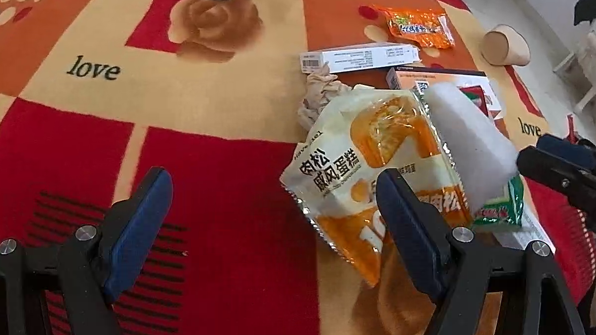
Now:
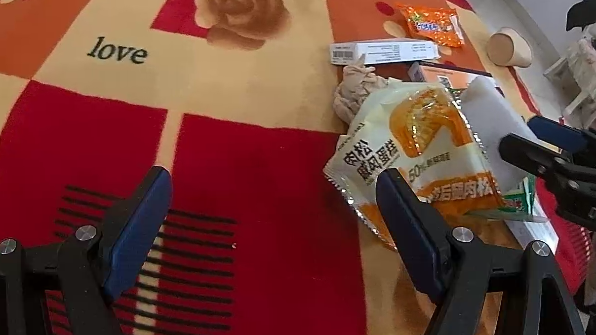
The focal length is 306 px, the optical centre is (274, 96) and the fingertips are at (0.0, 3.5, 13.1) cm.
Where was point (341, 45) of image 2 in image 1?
[309, 53]
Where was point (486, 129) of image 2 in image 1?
[453, 139]
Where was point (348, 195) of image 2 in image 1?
[304, 205]
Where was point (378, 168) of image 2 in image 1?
[336, 179]
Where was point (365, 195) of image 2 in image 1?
[320, 205]
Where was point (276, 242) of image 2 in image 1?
[227, 251]
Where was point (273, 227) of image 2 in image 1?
[224, 236]
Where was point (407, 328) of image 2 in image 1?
out of view
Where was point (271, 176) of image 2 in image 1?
[227, 187]
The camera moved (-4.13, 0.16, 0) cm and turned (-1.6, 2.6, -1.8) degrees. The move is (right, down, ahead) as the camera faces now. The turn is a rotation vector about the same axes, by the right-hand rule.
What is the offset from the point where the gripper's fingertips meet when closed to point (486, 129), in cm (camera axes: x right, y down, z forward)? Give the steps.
Match in image 1: (453, 139)
Lens distortion: too large to triangulate
Depth by eye ≈ 18.5 cm
Right of the camera ≈ 15.7 cm
Down from the camera ≈ 2.4 cm
From the fingertips = (right, down, depth) - fingertips = (15.7, 2.4, 18.5) - (0.0, 3.5, 13.1) = (15.7, -1.1, 5.4) cm
If I closed now, would that point be between the fingertips? no
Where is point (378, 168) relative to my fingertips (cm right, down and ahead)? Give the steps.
Match in image 1: (336, 179)
Lens distortion: too large to triangulate
Depth by eye ≈ 16.9 cm
Right of the camera ≈ 6.2 cm
Down from the camera ≈ 4.2 cm
From the fingertips = (right, down, depth) - fingertips = (6.2, 4.2, 16.9) - (0.0, 3.5, 13.1) = (6.2, 0.7, 3.8) cm
If I closed now, would that point be between the fingertips? no
